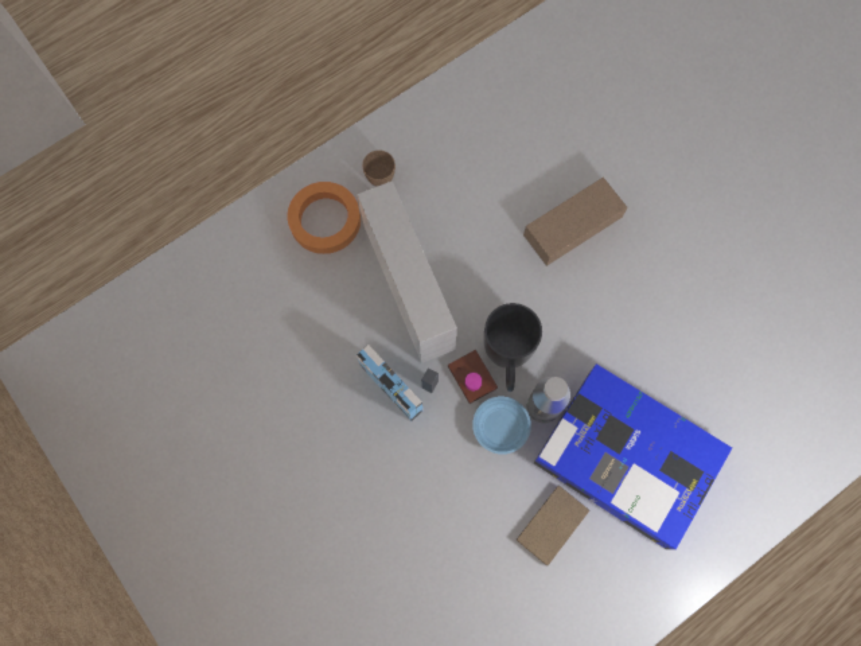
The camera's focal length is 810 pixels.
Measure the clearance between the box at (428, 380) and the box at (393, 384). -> 0.02m
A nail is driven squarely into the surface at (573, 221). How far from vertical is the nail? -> 0°
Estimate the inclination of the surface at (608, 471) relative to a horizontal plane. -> 0°
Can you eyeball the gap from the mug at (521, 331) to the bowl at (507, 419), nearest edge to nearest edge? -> 0.01m
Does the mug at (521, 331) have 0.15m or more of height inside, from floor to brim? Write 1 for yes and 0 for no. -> 0
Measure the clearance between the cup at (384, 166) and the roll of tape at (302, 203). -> 0.03m
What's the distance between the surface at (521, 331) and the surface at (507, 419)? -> 0.14m
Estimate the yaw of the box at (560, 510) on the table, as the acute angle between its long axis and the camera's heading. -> 42°
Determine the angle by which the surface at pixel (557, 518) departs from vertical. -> 90°
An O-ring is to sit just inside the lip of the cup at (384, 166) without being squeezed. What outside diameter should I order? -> 0.05m
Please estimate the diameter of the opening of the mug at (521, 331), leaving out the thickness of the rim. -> 0.08m
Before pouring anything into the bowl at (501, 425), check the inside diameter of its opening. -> 0.08m
